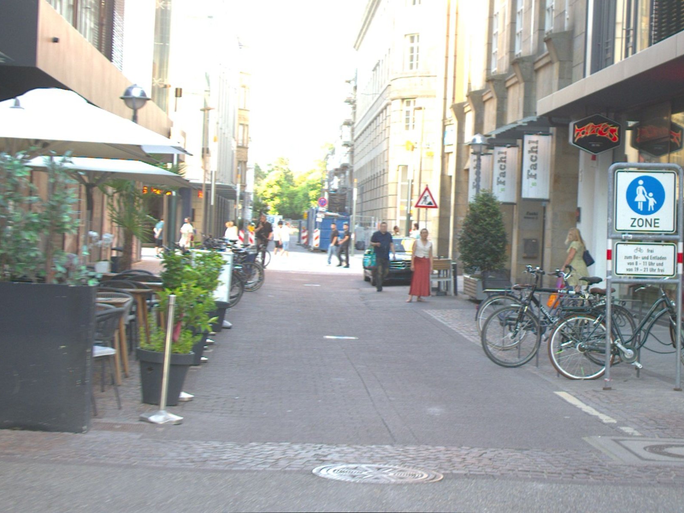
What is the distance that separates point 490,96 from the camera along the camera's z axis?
4709 centimetres

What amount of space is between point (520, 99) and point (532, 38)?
69.1 inches

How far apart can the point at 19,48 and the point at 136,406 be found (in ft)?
33.9

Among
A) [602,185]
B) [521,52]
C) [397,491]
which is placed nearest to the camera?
[397,491]

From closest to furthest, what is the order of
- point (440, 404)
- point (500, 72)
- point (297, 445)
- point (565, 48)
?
point (297, 445)
point (440, 404)
point (565, 48)
point (500, 72)

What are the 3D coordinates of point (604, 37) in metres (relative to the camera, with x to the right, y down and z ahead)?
(5.28, -4.38, 29.48)

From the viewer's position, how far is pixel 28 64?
20.9 metres

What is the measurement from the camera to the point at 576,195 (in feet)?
108

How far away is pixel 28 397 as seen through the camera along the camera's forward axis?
991 centimetres

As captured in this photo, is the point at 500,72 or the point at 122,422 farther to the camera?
the point at 500,72

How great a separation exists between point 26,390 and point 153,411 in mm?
2065

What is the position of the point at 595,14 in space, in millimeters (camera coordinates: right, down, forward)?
(5539, -5249, 31994)

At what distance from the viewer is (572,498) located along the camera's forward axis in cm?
851

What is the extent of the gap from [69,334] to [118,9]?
93.2ft

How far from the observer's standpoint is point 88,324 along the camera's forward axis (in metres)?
9.92

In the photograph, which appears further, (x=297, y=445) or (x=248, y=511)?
(x=297, y=445)

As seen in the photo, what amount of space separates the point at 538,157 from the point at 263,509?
2602cm

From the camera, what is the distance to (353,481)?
8752mm

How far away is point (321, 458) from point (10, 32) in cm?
1304

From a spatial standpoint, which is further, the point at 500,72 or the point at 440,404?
the point at 500,72

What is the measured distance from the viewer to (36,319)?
32.5 ft

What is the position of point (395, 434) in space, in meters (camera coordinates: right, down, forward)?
(0.41, 1.34, 11.06)

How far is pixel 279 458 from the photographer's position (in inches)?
375
